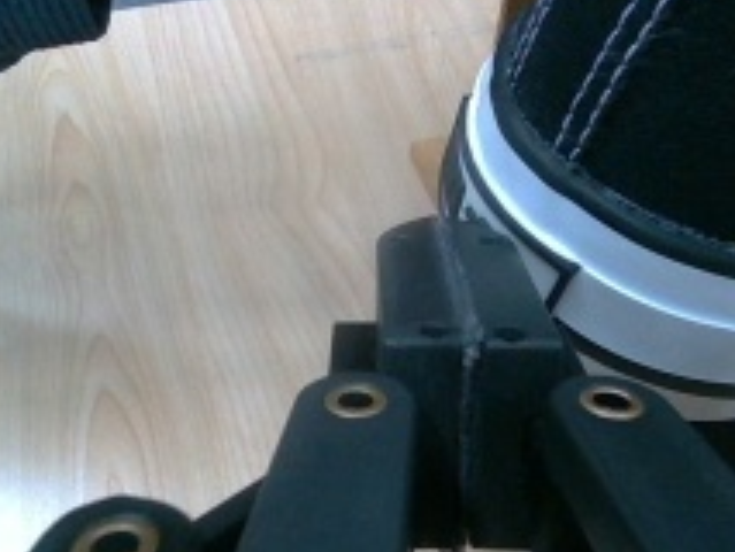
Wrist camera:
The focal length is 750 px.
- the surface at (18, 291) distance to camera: 35 cm.
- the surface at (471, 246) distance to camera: 11 cm.
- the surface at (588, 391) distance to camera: 8 cm.
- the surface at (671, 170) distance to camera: 10 cm.
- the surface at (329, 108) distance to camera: 44 cm.
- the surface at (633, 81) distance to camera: 12 cm.
